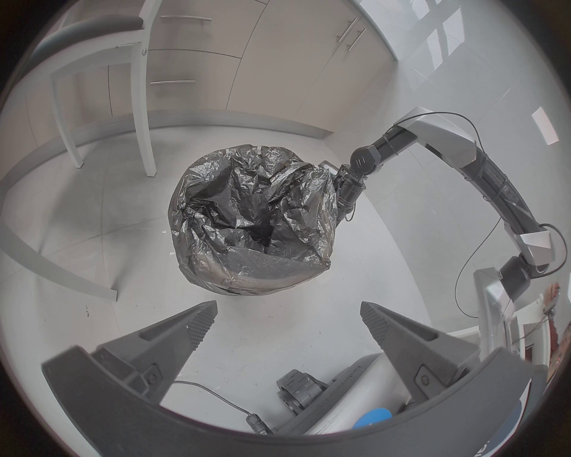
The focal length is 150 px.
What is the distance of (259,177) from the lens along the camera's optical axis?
0.837 feet

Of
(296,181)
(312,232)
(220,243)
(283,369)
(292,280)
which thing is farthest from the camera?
(283,369)

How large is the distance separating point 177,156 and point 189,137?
14.1 centimetres

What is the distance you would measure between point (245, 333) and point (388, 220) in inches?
39.26

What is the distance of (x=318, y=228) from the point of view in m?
0.232

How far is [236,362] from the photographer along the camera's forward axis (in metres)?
0.275

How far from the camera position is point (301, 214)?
0.229m

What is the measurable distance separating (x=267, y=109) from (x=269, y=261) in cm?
76.2

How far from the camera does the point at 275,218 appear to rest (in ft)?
0.879

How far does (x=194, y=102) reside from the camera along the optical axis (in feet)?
1.396

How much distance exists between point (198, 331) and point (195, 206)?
0.475 feet

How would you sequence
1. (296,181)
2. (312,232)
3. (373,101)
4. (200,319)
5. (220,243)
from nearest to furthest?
(200,319) → (220,243) → (312,232) → (296,181) → (373,101)

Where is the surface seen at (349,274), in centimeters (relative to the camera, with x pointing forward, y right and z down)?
(56.2, 25.3, 18.0)

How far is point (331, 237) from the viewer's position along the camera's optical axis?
224 millimetres

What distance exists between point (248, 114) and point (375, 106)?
0.768 meters

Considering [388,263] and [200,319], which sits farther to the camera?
[388,263]

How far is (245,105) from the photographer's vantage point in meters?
0.551

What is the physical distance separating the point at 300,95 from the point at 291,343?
100.0 cm

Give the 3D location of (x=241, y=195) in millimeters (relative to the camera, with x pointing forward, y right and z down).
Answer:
(217, -63, -48)

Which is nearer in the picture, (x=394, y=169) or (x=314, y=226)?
(x=314, y=226)

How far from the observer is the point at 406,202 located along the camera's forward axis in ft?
2.513

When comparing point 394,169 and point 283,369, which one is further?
point 394,169

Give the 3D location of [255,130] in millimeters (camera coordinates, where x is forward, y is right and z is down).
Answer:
(743, -160, -539)
